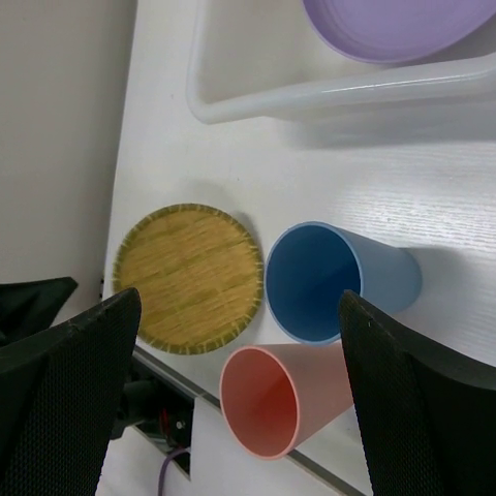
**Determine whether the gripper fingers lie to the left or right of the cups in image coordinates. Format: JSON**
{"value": "left"}

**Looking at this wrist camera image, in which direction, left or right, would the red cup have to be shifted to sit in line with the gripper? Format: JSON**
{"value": "left"}

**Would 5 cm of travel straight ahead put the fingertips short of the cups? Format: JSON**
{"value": true}

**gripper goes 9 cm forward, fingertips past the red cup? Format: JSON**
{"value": true}

